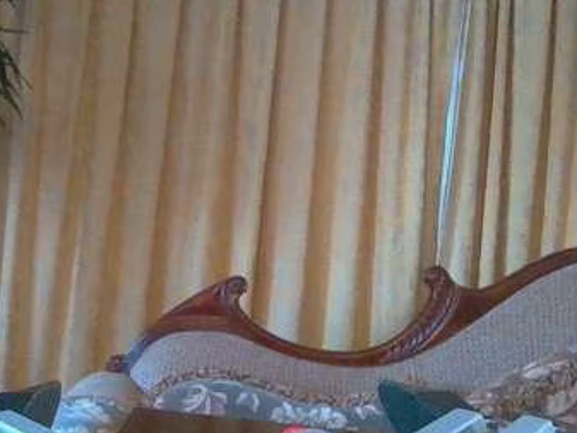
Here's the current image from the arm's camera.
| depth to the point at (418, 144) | 97 in |
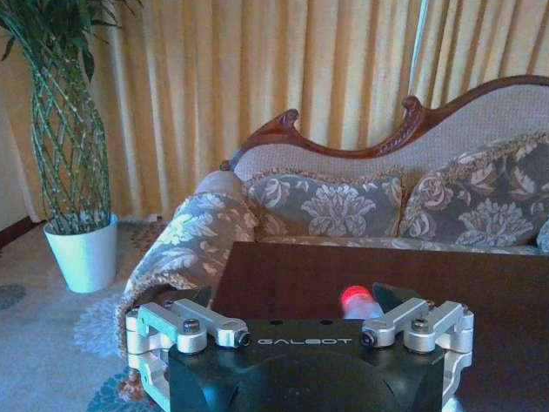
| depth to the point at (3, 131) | 84 in |
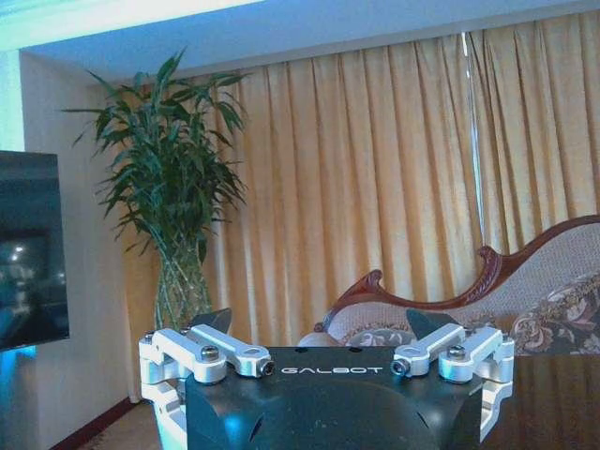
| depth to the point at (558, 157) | 91 in |
